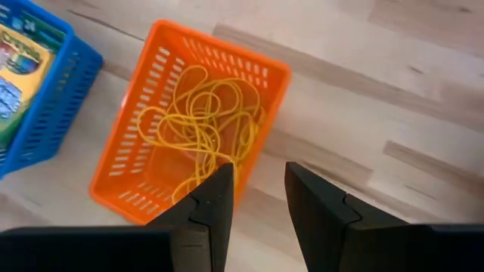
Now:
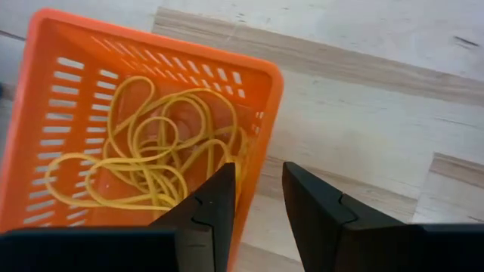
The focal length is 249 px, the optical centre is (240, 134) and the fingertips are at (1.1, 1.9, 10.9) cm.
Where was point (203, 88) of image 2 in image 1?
[240, 78]
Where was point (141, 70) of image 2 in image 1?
[201, 61]
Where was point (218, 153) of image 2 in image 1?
[243, 121]
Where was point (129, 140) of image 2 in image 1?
[187, 105]
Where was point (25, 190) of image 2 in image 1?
[126, 123]
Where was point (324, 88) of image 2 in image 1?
[318, 88]
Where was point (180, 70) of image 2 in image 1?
[229, 64]
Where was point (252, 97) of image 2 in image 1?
[271, 87]
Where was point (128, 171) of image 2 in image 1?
[182, 126]
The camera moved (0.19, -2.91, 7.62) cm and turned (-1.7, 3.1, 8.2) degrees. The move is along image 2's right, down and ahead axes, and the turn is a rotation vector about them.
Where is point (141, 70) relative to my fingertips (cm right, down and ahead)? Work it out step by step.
Same point in image 1: (201, 61)
Lens distortion: small
Corrected for the turn = (201, 61) rotated by (1.7, -3.1, -8.2) degrees = (176, 59)
Shift in x = 176 - 141 = 35 px
Pixels from centre = 176 - 240 = -64 px
Depth = (focal length * move right - pixels from centre * move ahead) / shift = (249 * 0.19 - (-64) * 7.62) / 35 = (47.31 - (-487.68)) / 35 = 534.99 / 35 = 15.3 cm
Right of the camera = (x - centre x) * depth / focal length = (141 - 240) * 15.3 / 249 = -6.1 cm
Down from the camera = (y - centre y) * depth / focal length = (70 - 134) * 15.3 / 249 = -3.9 cm
Offset = (right, down, depth) - fingertips = (-6.1, -3.9, 15.3) - (1.1, 1.9, 10.9) = (-7.2, -5.8, 4.4) cm
Between the fingers? no
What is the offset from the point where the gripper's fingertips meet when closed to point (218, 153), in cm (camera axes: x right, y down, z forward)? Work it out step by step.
Same point in image 1: (243, 121)
Lens distortion: small
Corrected for the turn = (243, 121) rotated by (1.7, -3.1, -8.2) degrees = (227, 114)
Shift in y = 114 - 153 = -39 px
Pixels from centre = 114 - 134 = -20 px
Depth = (focal length * move down - pixels from centre * move ahead) / shift = (249 * (-2.91) - (-20) * 7.62) / (-39) = (-724.59 - (-152.4)) / (-39) = -572.19 / (-39) = 14.7 cm
Right of the camera = (x - centre x) * depth / focal length = (218 - 240) * 14.7 / 249 = -1.3 cm
Down from the camera = (y - centre y) * depth / focal length = (153 - 134) * 14.7 / 249 = 1.1 cm
Offset = (right, down, depth) - fingertips = (-1.3, 1.1, 14.7) - (1.1, 1.9, 10.9) = (-2.4, -0.8, 3.8) cm
Between the fingers? no
